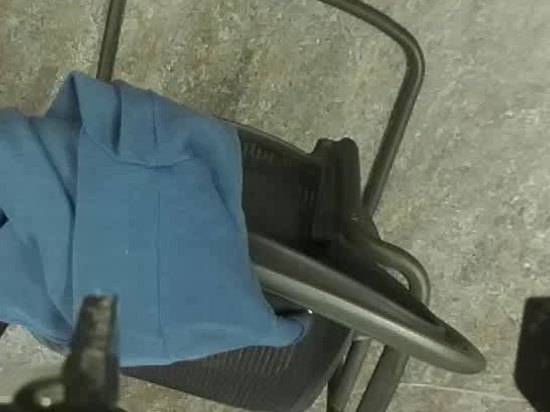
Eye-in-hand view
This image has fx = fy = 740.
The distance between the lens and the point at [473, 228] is 155.3 cm.
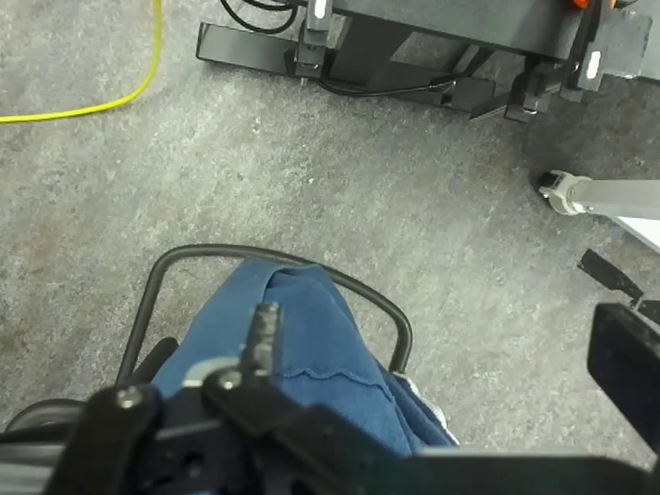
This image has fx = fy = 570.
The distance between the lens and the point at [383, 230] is 128.0 cm.
